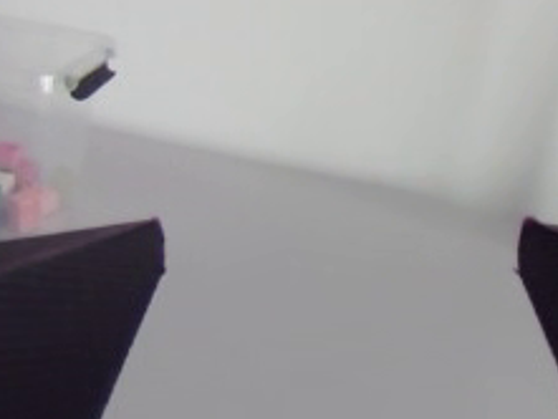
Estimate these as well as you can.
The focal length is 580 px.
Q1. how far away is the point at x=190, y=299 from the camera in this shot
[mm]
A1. 497 mm

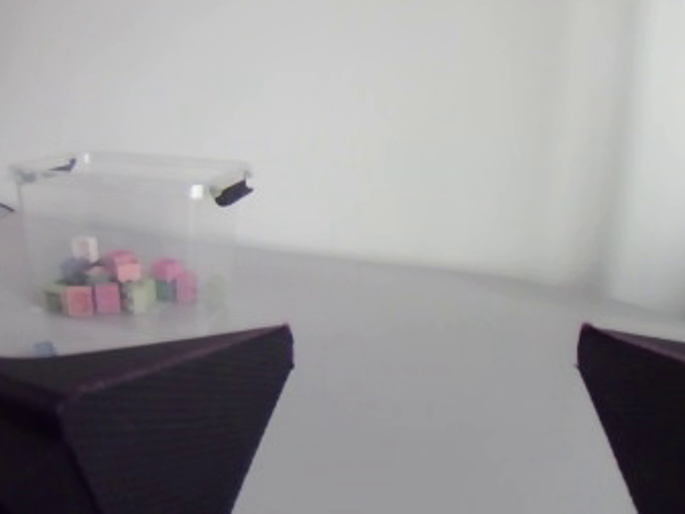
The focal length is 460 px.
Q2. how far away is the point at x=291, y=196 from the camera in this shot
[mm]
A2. 818 mm

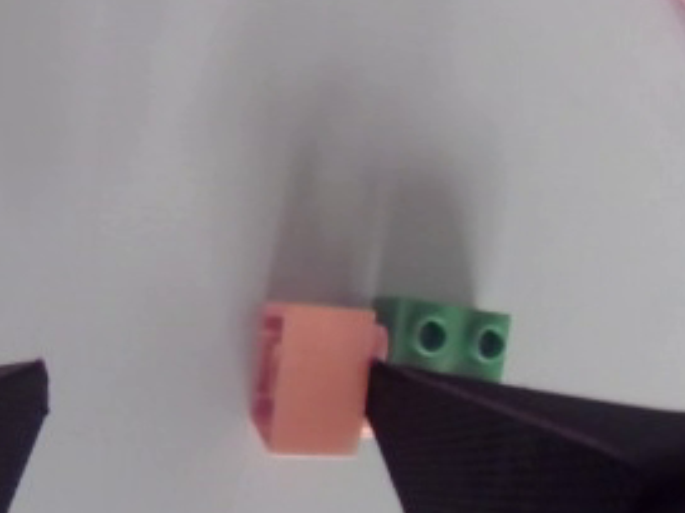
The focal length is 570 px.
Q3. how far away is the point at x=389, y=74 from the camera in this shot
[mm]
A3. 157 mm

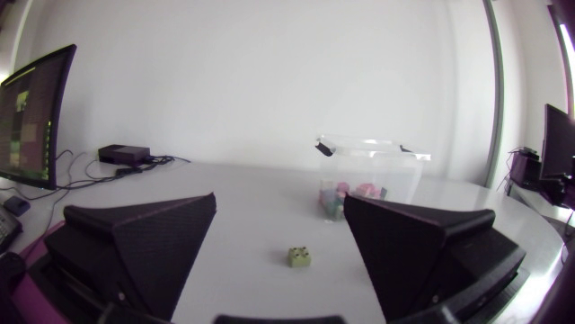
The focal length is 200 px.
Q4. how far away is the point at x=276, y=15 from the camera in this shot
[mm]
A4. 697 mm

